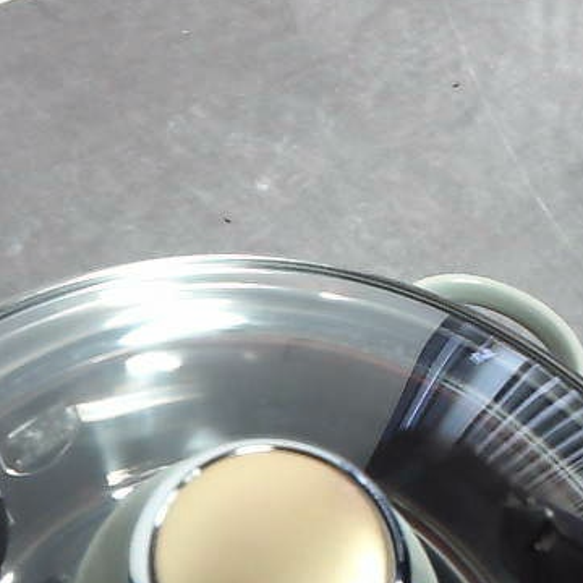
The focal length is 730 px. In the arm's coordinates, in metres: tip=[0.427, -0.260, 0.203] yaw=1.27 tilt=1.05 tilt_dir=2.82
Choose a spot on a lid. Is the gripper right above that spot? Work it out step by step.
Lid: pixel (52, 405)
Where the gripper would land: (255, 515)
Error right in the picture ≈ -0.056 m
Error up in the picture ≈ 0.062 m
Picture right, in the arm's axes = (cos(yaw), sin(yaw)) = (cos(1.27), sin(1.27)) = (0.296, 0.955)
Picture up, in the arm's axes = (-sin(yaw), cos(yaw)) = (-0.955, 0.296)
Move = error right × picture right + error up × picture up = -0.056 × (0.296, 0.955) + 0.062 × (-0.955, 0.296) = (-0.076, -0.035) m
New position = tip + move = (0.427, -0.260) + (-0.076, -0.035) = (0.351, -0.295) m
Distance to move = √((-0.076)² + (-0.035)²) = 0.084 m
Lined up (within 0.02 m)? 0.084 ≥ 0.02, so no
